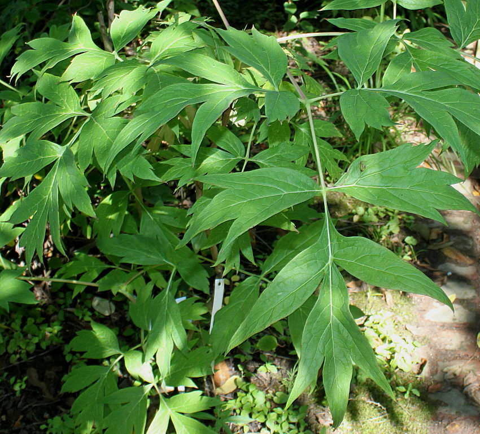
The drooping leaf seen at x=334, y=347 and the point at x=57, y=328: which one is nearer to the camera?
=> drooping leaf seen at x=334, y=347
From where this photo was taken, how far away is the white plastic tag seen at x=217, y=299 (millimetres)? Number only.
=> 1068
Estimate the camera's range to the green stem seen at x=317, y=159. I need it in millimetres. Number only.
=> 809
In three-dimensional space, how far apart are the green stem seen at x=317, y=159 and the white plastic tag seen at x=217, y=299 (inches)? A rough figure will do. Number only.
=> 14
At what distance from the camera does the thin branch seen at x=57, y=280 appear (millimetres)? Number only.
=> 1159
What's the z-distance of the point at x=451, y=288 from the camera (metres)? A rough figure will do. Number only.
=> 1.47
